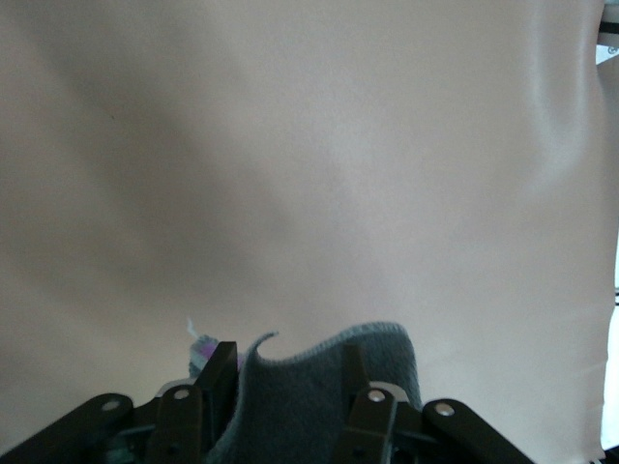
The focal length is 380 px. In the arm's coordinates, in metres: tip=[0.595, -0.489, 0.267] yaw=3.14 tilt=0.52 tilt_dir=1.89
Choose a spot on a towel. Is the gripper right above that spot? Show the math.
Towel: at (309, 396)
Spot straight below the gripper: (288, 377)
Error right in the image ≈ 0.007 m
Error up in the image ≈ 0.005 m (measured in the arm's xy plane; from this camera angle, the point appears below the landing spot)
Image right, in the arm's axes = (cos(yaw), sin(yaw)) = (cos(3.14), sin(3.14)) = (-1.000, 0.002)
Image up, in the arm's axes = (-sin(yaw), cos(yaw)) = (-0.002, -1.000)
Move = error right × image right + error up × image up = 0.007 × (-1.000, 0.002) + 0.005 × (-0.002, -1.000) = (-0.007, -0.005) m
New position = tip + move = (0.595, -0.489) + (-0.007, -0.005) = (0.588, -0.494) m
Distance to move = √((-0.007)² + (-0.005)²) = 0.009 m
Lined up (within 0.02 m)? 0.009 < 0.02, so yes
